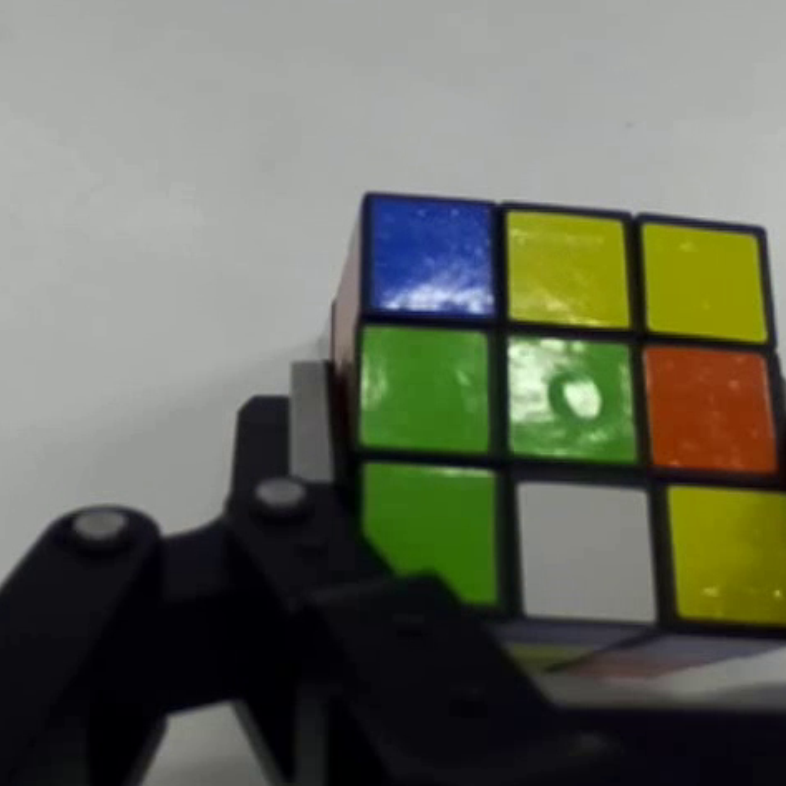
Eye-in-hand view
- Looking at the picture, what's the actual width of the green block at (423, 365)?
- around 17mm
